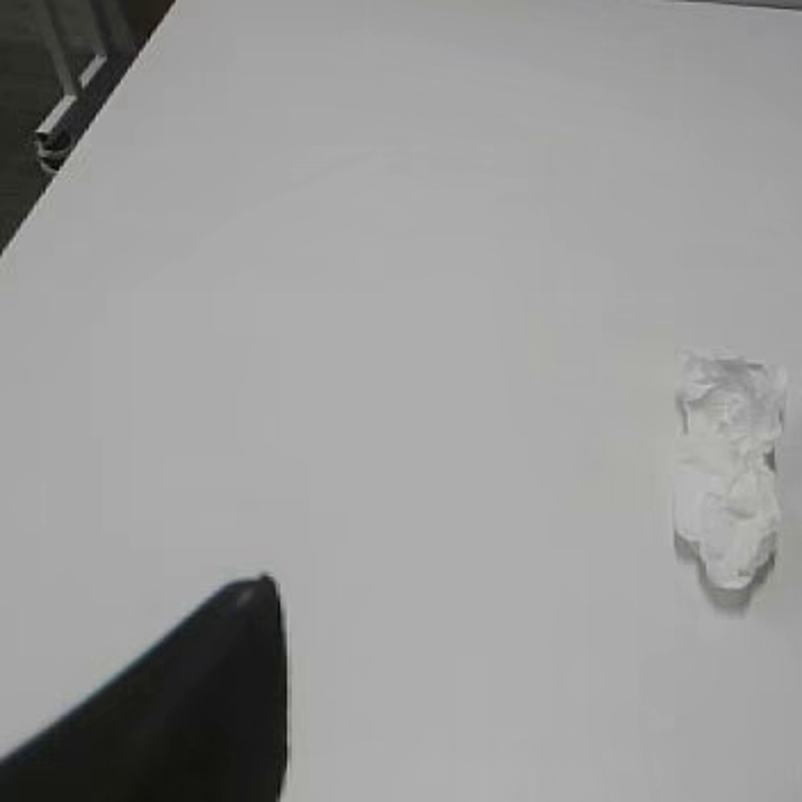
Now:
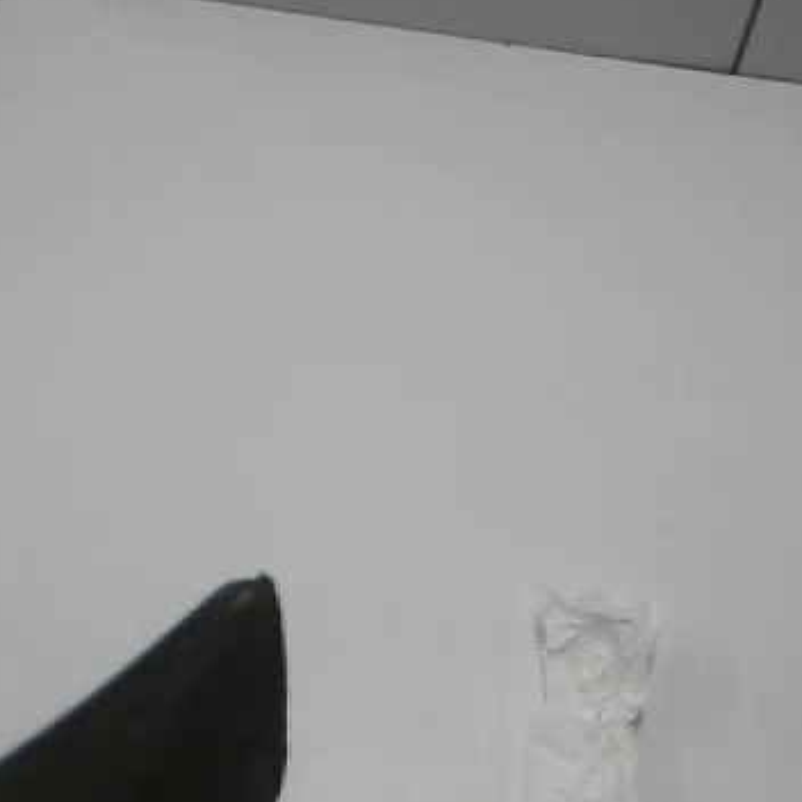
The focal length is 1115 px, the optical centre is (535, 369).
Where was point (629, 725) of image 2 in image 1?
[765, 457]
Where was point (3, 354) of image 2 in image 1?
[217, 211]
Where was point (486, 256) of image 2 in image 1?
[614, 143]
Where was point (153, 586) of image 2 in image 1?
[349, 367]
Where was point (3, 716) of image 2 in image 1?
[233, 451]
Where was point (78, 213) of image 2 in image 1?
[271, 117]
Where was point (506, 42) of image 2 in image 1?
out of view
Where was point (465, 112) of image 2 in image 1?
[590, 44]
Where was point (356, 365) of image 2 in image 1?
[508, 218]
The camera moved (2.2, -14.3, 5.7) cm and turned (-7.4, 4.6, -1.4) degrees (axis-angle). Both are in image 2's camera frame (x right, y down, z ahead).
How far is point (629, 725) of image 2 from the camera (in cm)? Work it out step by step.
Match in image 1: (765, 457)
Lens distortion: small
With the camera's turn undone = (765, 457) rotated by (7.4, -4.6, 1.4) degrees = (672, 317)
Parallax in y = 317 − 725 = -408 px
Pixels from centre = 317 − 369 = -52 px
Depth = (focal length × move down − pixels from centre × move ahead) / parallax = (1115 × (-14.3) − (-52) × 5.7) / (-408) = (-15944.5 − (-296.4)) / (-408) = -15648.1 / (-408) = 38.4 cm
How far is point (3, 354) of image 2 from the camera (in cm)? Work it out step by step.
Match in image 1: (217, 211)
Lens distortion: small
With the camera's turn undone = (217, 211) rotated by (7.4, -4.6, 1.4) degrees = (113, 45)
Parallax in y = 45 − 354 = -309 px
Pixels from centre = 45 − 369 = -324 px
Depth = (focal length × move down − pixels from centre × move ahead) / parallax = (1115 × (-14.3) − (-324) × 5.7) / (-309) = (-15944.5 − (-1846.8)) / (-309) = -14097.7 / (-309) = 45.6 cm
